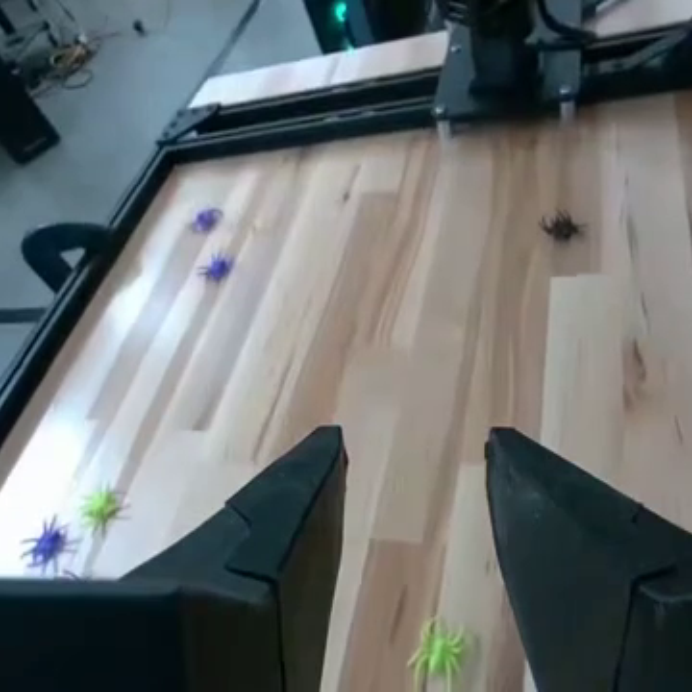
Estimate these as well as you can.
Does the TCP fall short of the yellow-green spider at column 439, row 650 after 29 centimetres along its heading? nope
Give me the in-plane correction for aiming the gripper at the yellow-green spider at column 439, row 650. right by 2.5 centimetres / down by 18.2 centimetres
